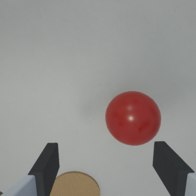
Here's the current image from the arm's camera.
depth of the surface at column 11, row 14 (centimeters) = 18.1
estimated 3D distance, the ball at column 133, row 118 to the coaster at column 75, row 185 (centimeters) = 16.8
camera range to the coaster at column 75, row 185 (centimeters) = 23.4
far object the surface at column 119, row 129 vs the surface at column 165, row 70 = surface at column 165, row 70
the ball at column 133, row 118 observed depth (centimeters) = 14.6
